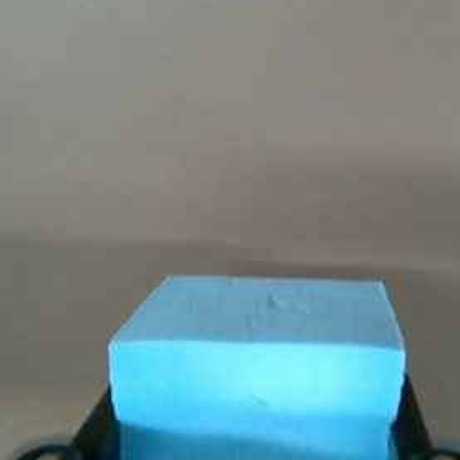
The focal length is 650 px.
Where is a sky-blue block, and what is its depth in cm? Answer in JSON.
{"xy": [256, 387], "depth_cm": 12.7}
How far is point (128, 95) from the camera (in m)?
0.231
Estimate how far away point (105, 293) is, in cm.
24.3
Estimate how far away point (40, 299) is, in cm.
24.3
